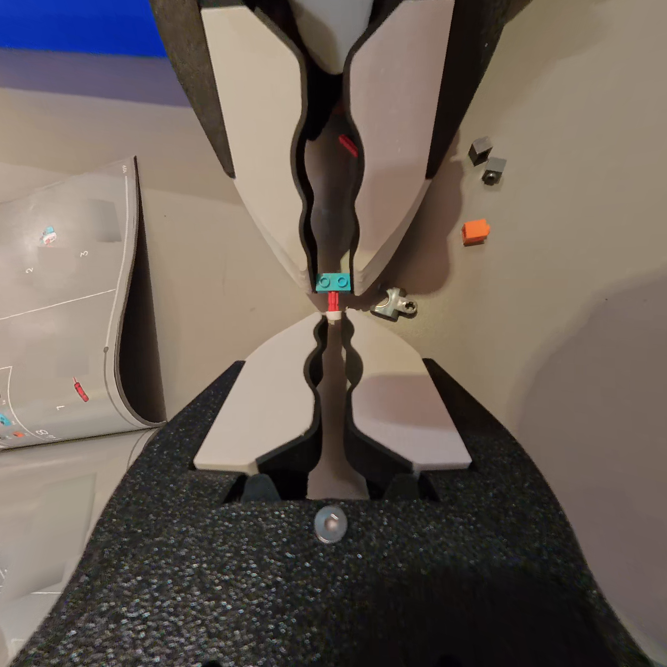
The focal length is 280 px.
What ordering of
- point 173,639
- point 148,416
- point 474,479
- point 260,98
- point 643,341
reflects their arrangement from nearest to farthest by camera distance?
point 173,639 < point 474,479 < point 260,98 < point 643,341 < point 148,416

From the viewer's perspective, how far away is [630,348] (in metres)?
0.129

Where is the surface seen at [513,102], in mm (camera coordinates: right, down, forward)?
(93, -119, 144)

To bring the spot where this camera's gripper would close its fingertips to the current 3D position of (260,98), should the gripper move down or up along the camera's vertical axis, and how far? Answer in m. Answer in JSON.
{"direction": "up", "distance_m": 0.063}

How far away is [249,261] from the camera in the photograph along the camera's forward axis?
0.169m

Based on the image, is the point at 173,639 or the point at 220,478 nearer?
the point at 173,639

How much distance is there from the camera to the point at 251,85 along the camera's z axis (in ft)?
0.276

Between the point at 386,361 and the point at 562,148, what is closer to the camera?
the point at 386,361

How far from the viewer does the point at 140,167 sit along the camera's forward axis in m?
0.187

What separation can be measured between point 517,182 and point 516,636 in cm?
17.1

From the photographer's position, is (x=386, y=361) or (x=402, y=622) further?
(x=386, y=361)

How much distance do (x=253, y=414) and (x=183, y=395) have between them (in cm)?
12.0

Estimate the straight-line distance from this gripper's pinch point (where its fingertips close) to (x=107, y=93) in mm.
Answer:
228

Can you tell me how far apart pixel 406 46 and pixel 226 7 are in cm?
5.0

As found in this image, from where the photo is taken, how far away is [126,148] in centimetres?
19.0

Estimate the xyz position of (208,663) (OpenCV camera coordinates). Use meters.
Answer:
(-0.016, 0.043, 0.036)

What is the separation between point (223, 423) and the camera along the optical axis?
73mm

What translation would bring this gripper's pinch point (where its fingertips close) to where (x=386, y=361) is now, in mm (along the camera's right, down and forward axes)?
(19, 19, -50)

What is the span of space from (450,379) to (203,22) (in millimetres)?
124

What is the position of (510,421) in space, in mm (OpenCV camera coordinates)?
(87, 43, 137)

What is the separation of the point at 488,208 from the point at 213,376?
17.9 centimetres

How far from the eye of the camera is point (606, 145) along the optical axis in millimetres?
135

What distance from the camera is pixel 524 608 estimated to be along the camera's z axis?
4.1 cm

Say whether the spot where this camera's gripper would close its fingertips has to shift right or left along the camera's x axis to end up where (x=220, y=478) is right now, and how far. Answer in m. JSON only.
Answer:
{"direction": "left", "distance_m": 0.024}

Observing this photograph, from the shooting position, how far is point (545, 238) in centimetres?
13.8

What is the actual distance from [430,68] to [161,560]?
12.8 cm

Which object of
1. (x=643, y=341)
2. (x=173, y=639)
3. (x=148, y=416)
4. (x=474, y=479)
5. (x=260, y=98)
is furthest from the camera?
(x=148, y=416)
